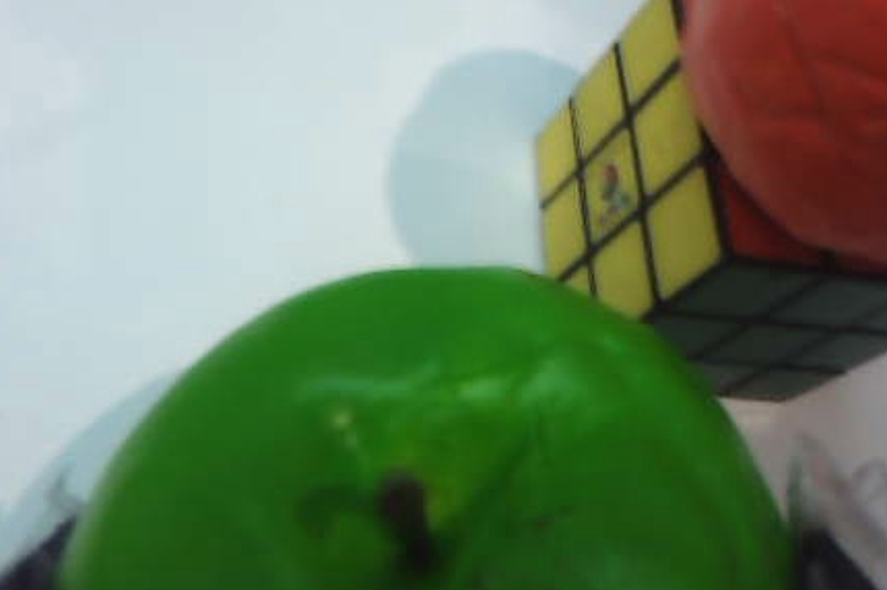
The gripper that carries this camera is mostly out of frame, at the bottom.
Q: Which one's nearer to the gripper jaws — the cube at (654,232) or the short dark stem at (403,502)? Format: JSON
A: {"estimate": "short dark stem"}
